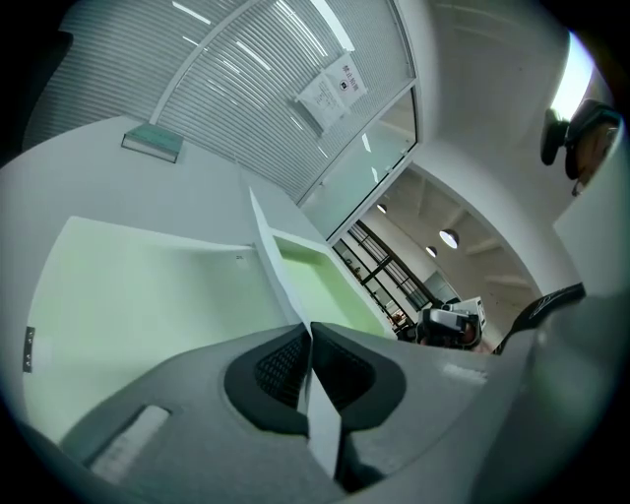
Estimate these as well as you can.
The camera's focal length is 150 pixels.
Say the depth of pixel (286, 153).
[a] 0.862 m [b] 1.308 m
[a]
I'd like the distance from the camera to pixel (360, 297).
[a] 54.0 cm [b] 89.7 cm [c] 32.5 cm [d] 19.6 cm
[c]
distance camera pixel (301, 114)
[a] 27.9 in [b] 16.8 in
[a]
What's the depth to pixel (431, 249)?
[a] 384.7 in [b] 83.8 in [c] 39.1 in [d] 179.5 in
[d]
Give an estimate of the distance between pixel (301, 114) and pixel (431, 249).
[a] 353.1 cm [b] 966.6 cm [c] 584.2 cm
[c]
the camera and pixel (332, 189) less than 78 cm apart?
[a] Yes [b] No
[b]
